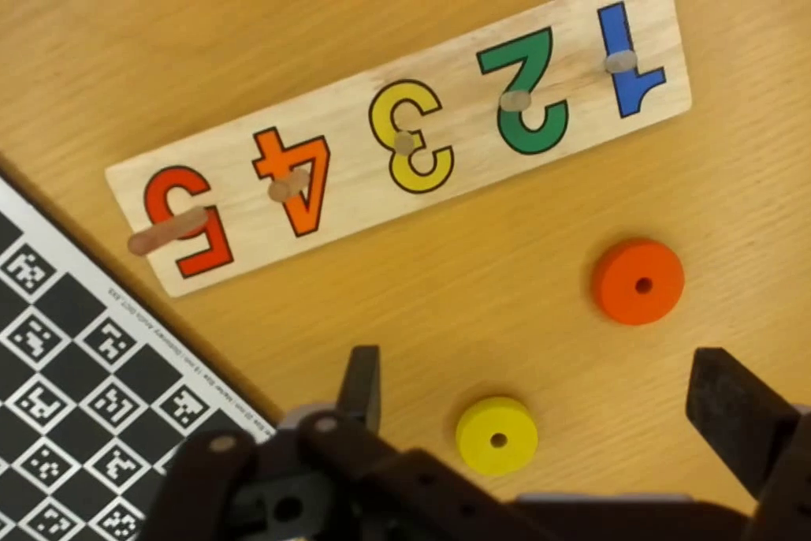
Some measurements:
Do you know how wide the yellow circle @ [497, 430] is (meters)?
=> 0.035 meters
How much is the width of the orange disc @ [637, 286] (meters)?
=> 0.036 meters
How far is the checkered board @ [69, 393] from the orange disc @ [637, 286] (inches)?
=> 9.4 inches
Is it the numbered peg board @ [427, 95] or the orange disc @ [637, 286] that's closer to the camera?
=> the numbered peg board
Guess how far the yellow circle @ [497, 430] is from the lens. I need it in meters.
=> 0.256 meters
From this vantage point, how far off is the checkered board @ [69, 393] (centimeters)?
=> 23.7 centimeters
